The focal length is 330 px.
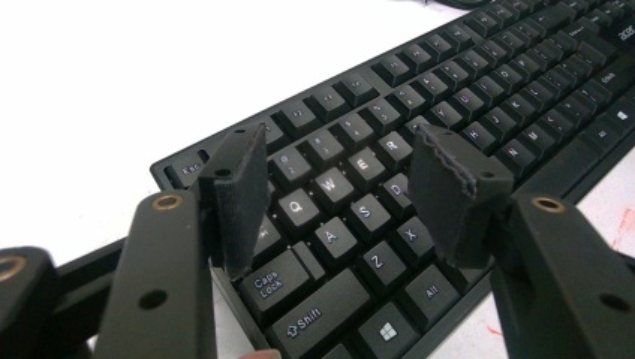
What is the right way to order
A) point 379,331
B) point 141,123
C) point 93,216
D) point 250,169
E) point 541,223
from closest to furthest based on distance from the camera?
point 541,223 → point 250,169 → point 379,331 → point 93,216 → point 141,123

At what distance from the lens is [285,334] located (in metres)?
0.112

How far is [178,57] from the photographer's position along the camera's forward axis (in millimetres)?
199

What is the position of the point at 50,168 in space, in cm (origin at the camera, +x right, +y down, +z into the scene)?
(-12.7, -0.5, 15.3)

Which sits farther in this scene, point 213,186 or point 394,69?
point 394,69

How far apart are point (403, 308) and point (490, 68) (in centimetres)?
15.3

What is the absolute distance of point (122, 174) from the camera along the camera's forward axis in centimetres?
15.6

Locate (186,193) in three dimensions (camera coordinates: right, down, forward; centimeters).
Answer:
(-3.3, 0.4, 8.1)

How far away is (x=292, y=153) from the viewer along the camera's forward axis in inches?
5.79

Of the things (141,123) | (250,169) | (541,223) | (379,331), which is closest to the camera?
(541,223)

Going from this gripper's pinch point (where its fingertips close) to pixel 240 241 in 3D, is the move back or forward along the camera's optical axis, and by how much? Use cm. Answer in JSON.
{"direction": "back", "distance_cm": 2.5}

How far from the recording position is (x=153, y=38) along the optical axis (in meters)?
0.205

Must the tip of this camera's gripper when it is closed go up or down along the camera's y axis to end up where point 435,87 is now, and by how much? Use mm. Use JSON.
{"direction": "up", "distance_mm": 46}

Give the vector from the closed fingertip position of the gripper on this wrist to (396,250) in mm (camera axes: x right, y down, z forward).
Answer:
(28, 34, 27)

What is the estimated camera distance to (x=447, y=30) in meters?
0.204

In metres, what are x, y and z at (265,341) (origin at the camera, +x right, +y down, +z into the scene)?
(-0.018, 0.057, 0.113)

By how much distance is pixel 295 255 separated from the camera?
126 mm

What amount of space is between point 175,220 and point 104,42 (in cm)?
18.7

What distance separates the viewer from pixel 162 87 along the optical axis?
0.185m

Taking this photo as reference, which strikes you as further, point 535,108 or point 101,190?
point 535,108

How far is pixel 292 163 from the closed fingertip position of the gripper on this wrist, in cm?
4.0

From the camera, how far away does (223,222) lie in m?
0.080

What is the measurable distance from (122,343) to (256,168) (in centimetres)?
5.8

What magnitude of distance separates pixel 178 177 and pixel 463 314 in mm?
127

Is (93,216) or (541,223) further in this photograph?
(93,216)

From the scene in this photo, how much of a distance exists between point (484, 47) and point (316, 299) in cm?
18.2

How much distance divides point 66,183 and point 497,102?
0.227 metres
